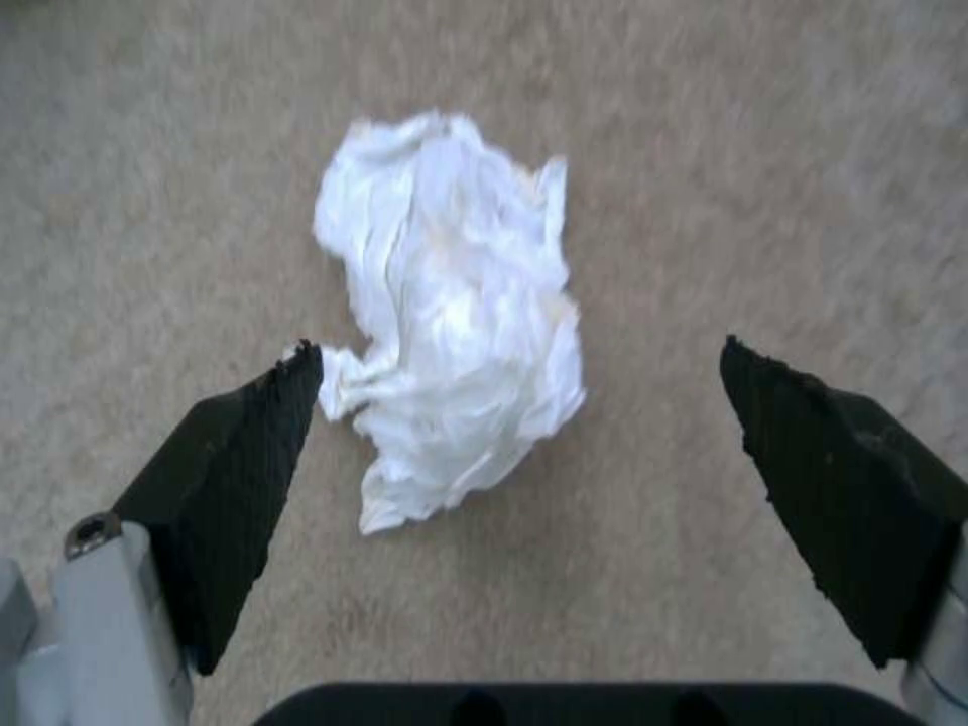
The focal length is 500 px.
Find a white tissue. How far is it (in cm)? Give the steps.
Pixel: (445, 233)
Opposite edges: (359, 326), (576, 309)
Size in the image = √((576 - 359)² + (326 - 309)²) = 218 px
True size ≈ 7.0 cm
Distance from the camera = focal length · true size / size in the image = 500 · 7.0 / 218 = 16.1 cm
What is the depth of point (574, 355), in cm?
12.8
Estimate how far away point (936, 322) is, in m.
0.154
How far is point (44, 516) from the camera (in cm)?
17.6
